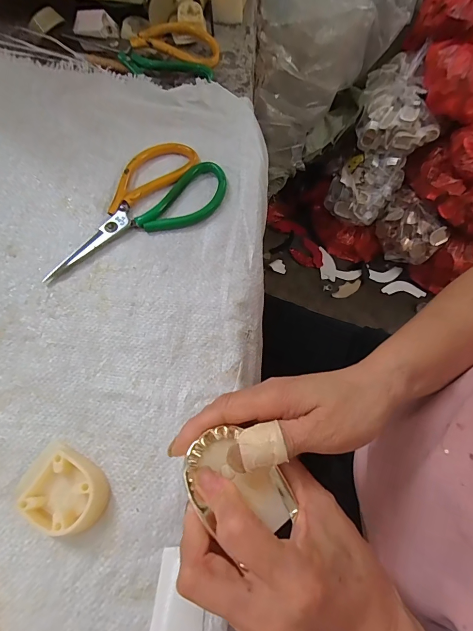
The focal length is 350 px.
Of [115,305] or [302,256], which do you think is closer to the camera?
[115,305]

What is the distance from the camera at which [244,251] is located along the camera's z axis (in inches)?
13.31

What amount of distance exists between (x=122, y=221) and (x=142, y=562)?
0.920 ft

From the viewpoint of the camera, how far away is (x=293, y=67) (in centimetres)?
78.8

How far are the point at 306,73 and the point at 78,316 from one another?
805 mm

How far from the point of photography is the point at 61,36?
40.6 cm

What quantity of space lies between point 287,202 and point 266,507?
1.10m

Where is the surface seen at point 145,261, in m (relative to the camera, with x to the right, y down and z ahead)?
(-0.085, -0.050, 0.330)

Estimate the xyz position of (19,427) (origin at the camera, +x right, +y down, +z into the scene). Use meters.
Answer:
(-0.170, 0.087, 0.275)

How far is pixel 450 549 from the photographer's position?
0.21 m

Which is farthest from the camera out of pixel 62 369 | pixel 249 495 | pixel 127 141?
pixel 127 141

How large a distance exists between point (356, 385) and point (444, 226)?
37.99 inches

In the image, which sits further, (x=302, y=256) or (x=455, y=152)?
(x=302, y=256)

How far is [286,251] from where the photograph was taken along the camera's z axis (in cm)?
115.5

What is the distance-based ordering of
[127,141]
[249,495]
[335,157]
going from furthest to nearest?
[335,157], [127,141], [249,495]

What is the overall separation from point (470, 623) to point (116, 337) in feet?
0.97

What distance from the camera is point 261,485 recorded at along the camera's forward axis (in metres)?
0.20

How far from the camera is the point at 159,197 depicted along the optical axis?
1.178ft

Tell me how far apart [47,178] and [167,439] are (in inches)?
11.59

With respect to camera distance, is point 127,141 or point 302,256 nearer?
point 127,141

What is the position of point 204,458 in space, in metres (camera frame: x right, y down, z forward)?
(-0.018, 0.079, 0.196)

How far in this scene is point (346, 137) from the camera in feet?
3.40

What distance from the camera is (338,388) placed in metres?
0.21
